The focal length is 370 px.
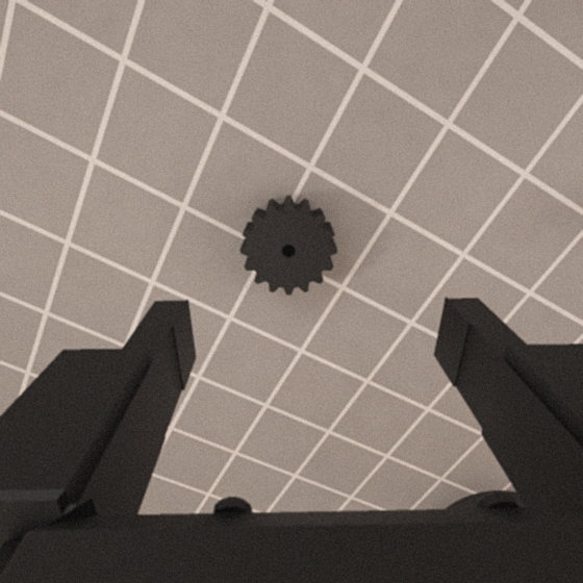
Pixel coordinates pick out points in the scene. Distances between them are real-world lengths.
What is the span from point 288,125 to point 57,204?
129 millimetres

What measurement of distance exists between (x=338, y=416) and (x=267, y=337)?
7.9 cm

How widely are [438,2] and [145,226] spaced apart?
175 mm

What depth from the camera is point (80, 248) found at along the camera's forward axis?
0.677 feet

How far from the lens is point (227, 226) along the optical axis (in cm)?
20.1

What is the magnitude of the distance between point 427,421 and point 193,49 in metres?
0.259

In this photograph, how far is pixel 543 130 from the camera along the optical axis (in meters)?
0.182

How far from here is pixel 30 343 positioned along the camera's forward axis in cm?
23.1

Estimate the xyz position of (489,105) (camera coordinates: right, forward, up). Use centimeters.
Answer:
(9.5, 17.8, 8.9)

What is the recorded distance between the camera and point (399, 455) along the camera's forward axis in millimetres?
270

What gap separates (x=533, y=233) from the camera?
0.666ft

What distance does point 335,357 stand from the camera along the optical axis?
23.6 centimetres

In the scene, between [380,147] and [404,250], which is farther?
[404,250]

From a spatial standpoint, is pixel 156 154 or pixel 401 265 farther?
pixel 401 265

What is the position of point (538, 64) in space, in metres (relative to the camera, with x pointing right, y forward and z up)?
(0.114, 0.171, 0.105)

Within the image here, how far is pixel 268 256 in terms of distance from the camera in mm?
189
